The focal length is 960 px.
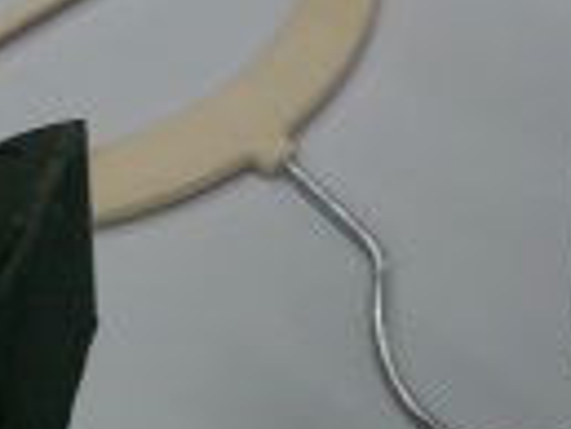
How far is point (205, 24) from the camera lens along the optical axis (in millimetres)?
218

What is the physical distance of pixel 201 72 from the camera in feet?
0.688

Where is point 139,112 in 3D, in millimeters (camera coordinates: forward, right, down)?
(203, -31, -22)

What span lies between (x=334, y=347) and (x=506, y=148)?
0.187 feet

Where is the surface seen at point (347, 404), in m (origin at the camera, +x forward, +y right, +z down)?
(0.167, 0.010, 0.032)

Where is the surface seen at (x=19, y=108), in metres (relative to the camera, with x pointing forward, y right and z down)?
(0.205, -0.058, -0.023)

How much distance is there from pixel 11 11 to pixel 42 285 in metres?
0.152

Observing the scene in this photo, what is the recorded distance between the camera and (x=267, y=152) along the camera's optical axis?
19.4 centimetres

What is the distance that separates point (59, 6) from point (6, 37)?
0.048 ft

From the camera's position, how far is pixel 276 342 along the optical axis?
0.569ft

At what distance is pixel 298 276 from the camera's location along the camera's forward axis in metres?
0.181

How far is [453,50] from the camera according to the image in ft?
0.696

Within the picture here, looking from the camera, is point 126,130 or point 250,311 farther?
point 126,130

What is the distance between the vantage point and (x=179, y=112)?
20.1 centimetres

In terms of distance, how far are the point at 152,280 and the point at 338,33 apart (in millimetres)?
72

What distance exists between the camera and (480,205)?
189 millimetres

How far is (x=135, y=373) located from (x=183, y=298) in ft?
0.055

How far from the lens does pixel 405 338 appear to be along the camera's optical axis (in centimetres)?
17.3

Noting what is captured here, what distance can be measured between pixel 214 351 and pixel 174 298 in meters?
0.013
